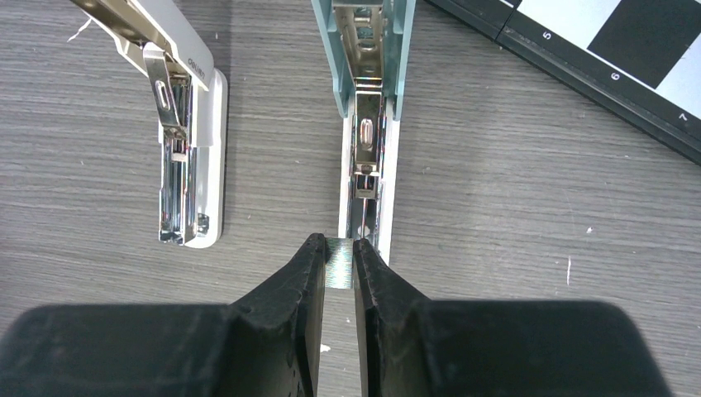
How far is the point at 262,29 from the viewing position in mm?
194

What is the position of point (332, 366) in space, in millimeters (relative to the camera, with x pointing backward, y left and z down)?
(-229, 9, 105)

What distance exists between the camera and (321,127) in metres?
0.200

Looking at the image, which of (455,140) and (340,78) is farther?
(455,140)

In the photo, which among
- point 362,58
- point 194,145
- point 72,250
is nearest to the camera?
point 362,58

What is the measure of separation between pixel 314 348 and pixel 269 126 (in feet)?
0.447

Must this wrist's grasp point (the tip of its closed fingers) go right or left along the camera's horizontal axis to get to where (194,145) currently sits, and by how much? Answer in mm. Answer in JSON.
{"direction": "left", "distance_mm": 75}

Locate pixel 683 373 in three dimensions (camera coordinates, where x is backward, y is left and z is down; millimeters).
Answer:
(-200, -190, 96)

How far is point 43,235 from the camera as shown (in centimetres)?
23.9

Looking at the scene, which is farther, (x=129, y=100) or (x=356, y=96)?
(x=129, y=100)

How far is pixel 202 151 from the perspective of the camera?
0.640 feet

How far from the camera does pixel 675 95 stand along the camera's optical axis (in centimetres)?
15.6

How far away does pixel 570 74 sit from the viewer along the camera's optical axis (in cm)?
15.9

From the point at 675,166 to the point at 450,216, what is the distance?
11.4 cm

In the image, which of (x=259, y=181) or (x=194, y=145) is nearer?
(x=194, y=145)

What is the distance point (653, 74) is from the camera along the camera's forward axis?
0.510 feet

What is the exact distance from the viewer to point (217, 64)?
7.90 inches

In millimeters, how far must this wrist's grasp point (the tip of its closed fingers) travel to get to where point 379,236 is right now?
50

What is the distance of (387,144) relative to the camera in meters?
0.185

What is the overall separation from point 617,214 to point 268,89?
201mm

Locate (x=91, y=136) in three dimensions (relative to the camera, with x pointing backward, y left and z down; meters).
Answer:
(-0.220, 0.158, -0.042)

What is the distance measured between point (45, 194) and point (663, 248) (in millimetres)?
371

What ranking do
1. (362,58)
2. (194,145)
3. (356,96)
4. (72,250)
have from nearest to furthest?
(362,58), (356,96), (194,145), (72,250)

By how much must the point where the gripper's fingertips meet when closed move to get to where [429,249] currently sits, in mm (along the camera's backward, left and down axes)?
(-56, -51, 9)

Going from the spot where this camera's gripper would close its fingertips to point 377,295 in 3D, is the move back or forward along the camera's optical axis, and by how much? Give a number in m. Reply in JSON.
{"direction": "back", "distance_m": 0.065}

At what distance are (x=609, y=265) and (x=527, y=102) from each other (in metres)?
0.100

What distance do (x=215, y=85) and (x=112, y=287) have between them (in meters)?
0.157
